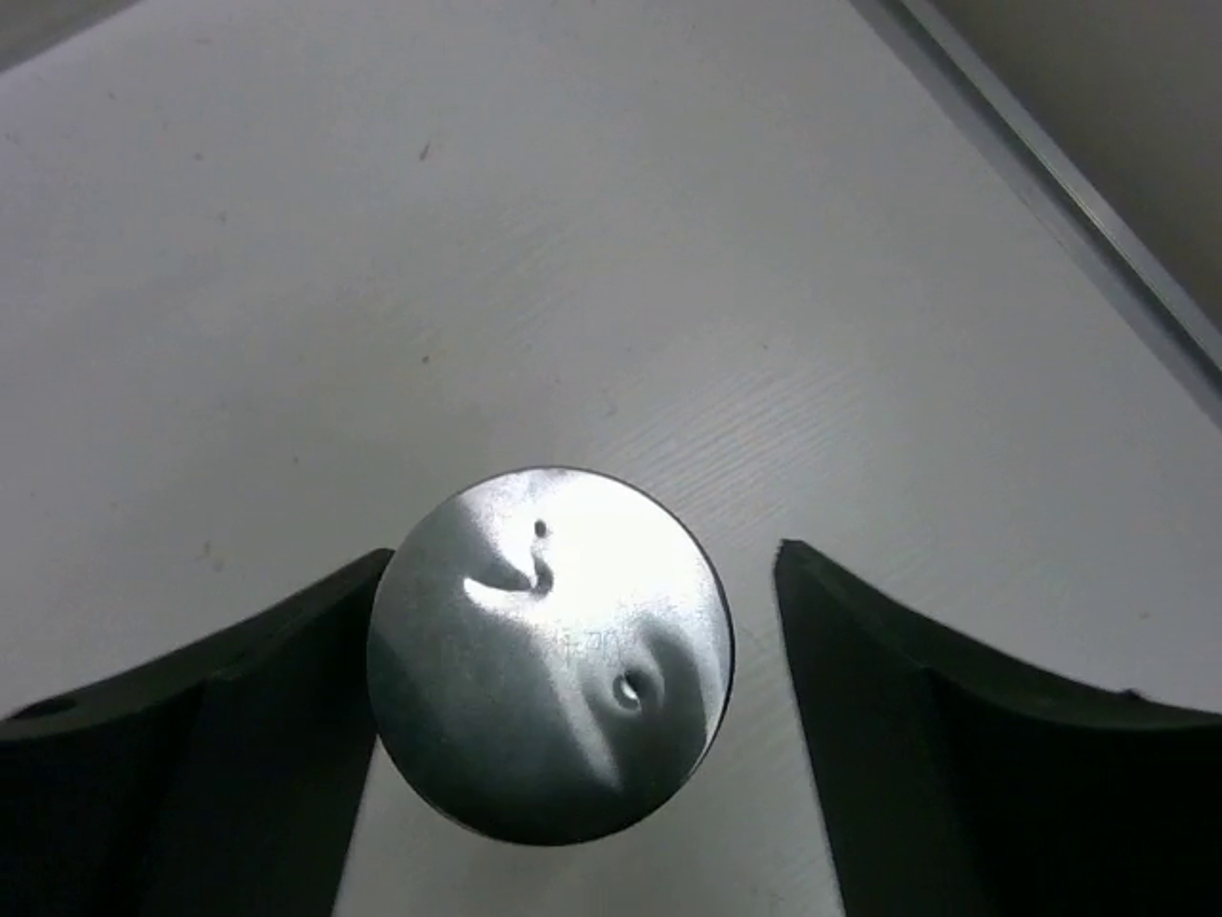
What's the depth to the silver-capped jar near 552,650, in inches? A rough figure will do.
~5 in
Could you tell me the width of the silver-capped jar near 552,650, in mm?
~57 mm
